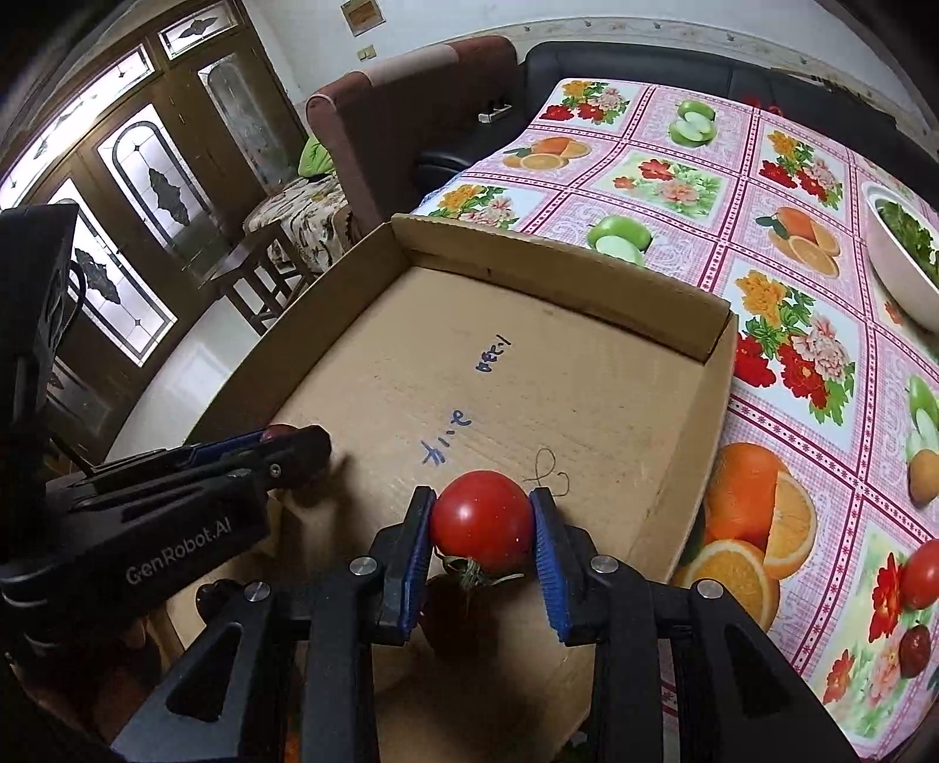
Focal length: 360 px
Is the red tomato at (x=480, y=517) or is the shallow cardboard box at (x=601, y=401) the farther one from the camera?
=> The shallow cardboard box is further.
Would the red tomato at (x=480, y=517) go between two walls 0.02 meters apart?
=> No
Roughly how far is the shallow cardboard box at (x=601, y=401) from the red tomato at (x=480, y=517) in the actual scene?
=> It's about 0.080 meters.
